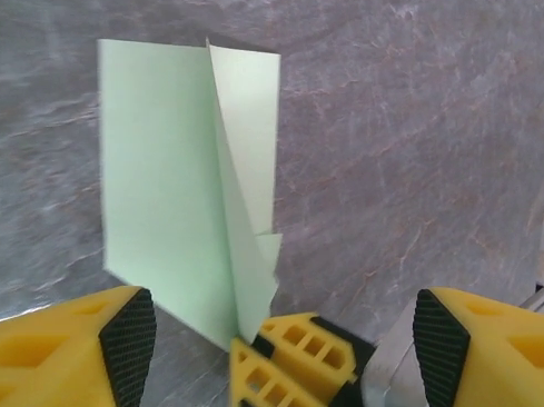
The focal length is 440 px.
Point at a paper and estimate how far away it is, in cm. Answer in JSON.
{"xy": [188, 112], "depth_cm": 20.5}
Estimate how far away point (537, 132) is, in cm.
51.5
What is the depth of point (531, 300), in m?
0.599
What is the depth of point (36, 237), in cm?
16.8
